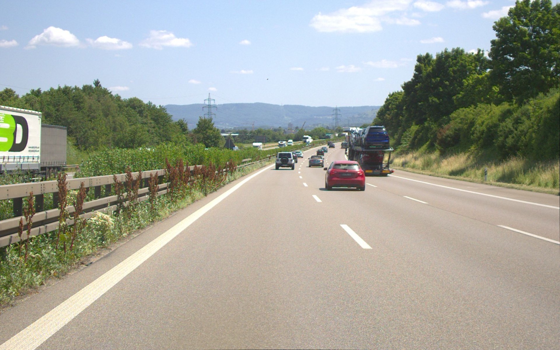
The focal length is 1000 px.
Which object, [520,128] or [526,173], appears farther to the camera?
[520,128]

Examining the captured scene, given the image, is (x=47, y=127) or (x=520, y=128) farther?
(x=520, y=128)

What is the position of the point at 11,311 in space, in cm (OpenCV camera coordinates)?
(-264, 137, 989)

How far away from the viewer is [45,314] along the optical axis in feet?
32.1

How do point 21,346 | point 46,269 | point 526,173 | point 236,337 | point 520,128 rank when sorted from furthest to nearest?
point 520,128 → point 526,173 → point 46,269 → point 236,337 → point 21,346

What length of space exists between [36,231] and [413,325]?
5087 millimetres

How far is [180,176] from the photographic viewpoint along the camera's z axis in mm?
28580

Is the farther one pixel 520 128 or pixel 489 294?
pixel 520 128

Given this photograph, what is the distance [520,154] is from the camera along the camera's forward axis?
252ft

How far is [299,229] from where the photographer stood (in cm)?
2149

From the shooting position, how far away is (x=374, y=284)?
40.8 ft

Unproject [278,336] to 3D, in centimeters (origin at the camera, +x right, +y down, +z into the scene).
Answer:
(0, 142, 866)

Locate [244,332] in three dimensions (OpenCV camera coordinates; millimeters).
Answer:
(-299, 1431, 8960)

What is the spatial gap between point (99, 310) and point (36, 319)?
82cm

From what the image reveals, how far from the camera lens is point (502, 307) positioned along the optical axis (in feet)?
34.8

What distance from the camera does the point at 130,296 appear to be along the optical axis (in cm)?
1109

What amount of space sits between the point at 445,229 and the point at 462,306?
11666mm

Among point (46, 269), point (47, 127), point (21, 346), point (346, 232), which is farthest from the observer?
point (47, 127)

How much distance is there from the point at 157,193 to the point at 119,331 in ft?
57.4

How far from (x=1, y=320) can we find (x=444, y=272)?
21.8ft

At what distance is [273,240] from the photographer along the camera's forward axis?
734 inches

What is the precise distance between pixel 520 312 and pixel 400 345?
2451mm

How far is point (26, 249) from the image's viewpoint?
12059 millimetres
